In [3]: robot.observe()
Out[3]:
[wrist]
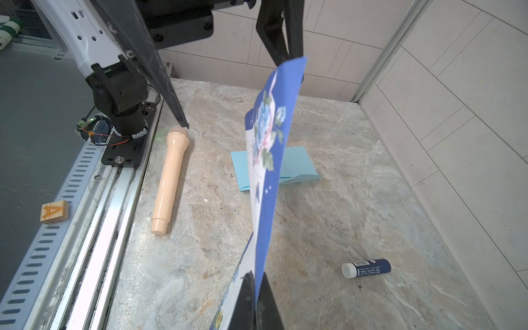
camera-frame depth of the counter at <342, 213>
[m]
Approximately 0.450m.

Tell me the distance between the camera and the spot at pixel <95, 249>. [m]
Approximately 0.314m.

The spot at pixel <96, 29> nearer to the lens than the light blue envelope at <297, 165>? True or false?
True.

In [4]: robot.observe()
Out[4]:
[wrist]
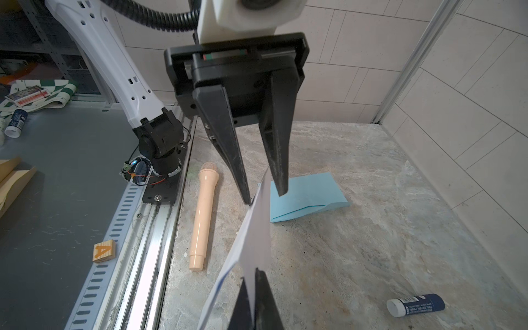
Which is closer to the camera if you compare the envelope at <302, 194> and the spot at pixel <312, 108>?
The envelope at <302, 194>.

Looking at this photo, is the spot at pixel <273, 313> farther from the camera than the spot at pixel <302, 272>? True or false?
False.

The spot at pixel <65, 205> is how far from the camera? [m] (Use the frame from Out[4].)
Approximately 0.401m.

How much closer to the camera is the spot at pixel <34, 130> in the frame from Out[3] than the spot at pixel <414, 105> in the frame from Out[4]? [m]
0.240m.

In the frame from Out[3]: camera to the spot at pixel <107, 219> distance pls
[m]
Approximately 0.341m.

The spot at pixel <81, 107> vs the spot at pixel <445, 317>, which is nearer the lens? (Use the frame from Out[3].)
The spot at pixel <445, 317>.

